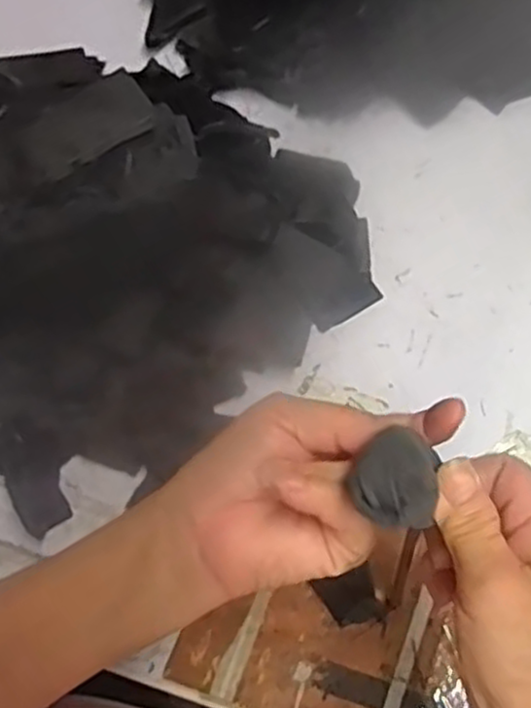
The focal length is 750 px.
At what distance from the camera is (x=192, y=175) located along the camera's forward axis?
53.5cm

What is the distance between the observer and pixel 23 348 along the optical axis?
516 millimetres

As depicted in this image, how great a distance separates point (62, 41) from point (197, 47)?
120mm

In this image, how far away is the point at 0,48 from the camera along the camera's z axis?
69.0 centimetres

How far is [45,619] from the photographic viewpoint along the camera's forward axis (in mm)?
292

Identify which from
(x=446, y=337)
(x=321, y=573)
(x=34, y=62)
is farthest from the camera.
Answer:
(x=34, y=62)

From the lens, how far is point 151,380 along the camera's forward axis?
1.660 feet

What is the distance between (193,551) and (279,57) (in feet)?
1.51

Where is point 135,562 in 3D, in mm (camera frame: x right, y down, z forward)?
(-47, 80, 287)

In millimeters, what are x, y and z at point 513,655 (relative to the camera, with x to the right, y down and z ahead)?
(85, 103, 236)

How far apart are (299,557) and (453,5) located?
51.5 cm

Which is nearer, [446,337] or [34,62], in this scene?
[446,337]

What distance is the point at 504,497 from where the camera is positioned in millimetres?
271

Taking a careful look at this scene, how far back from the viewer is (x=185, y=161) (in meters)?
0.54

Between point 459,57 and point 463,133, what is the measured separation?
0.06 metres

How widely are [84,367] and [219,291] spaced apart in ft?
0.33

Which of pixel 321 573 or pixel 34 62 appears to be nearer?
pixel 321 573

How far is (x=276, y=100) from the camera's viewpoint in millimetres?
630

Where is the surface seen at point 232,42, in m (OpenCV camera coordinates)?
(-0.019, -0.237, 0.623)

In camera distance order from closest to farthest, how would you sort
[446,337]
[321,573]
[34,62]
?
[321,573], [446,337], [34,62]

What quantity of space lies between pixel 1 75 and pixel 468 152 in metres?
0.38

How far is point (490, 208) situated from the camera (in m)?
0.58
